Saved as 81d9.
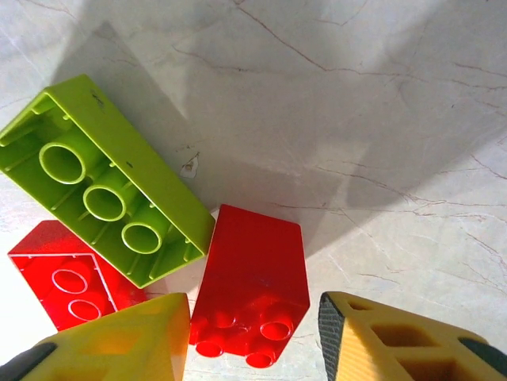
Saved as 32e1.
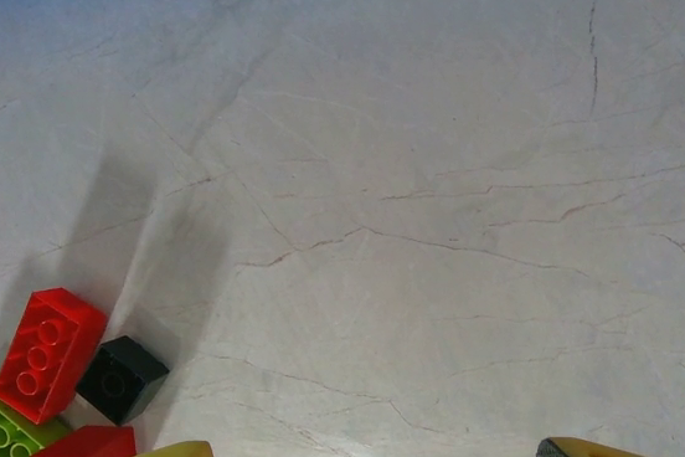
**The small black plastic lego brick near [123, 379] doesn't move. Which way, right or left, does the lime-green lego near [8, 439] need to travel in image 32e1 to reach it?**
right

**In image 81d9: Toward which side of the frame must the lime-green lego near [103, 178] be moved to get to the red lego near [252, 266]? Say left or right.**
right

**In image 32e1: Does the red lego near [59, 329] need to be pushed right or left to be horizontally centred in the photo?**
right

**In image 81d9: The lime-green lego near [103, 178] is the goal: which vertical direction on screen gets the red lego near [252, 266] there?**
up

